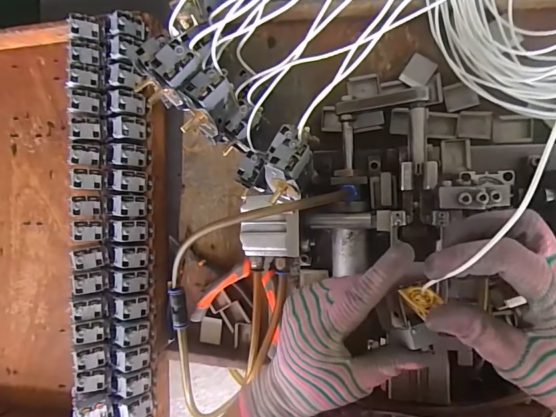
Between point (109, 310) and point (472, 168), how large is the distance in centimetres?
41.0

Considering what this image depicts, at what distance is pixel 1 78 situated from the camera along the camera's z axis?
22.45 inches

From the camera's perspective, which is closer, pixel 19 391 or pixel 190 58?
pixel 190 58

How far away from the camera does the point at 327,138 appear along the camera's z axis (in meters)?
0.443

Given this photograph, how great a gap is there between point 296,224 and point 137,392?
26.9cm

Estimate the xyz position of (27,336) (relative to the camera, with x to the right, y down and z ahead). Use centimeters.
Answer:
(-33.8, 17.2, 54.7)

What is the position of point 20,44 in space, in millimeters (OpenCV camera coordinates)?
(-337, -214, 531)

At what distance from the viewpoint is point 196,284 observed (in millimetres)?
485

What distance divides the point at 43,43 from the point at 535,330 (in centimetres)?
61.0

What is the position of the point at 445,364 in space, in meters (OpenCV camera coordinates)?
(0.147, 0.136, 0.355)

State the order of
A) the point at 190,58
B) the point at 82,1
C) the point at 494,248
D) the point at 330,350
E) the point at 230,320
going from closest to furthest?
1. the point at 494,248
2. the point at 330,350
3. the point at 190,58
4. the point at 230,320
5. the point at 82,1

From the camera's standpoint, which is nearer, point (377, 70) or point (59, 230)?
point (377, 70)

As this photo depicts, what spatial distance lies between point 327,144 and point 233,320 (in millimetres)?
230

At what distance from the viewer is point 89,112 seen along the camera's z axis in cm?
45.8

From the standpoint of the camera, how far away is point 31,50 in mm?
543

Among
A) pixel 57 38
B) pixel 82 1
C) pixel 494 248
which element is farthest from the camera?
pixel 82 1

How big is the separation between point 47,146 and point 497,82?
21.04 inches

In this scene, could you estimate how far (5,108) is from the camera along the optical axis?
566 millimetres

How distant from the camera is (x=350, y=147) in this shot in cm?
40.3

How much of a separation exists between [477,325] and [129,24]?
0.445 m

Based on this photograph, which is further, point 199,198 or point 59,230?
point 59,230

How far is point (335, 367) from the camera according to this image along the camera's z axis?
0.284 metres

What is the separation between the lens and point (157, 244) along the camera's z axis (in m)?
0.471
